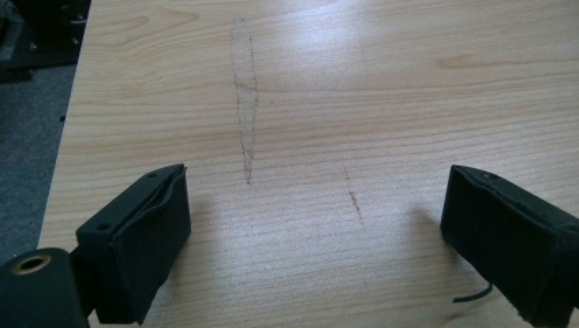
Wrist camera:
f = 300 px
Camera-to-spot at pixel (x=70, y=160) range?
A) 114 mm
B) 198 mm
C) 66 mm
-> A)
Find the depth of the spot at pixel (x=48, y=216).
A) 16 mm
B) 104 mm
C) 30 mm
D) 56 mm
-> B)
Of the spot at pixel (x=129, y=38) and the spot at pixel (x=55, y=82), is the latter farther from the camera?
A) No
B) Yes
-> B)
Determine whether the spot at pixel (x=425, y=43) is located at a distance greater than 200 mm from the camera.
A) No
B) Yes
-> A)
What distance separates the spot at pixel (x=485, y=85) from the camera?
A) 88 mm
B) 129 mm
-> B)
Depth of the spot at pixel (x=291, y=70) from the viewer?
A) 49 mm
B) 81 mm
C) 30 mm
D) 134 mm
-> D)
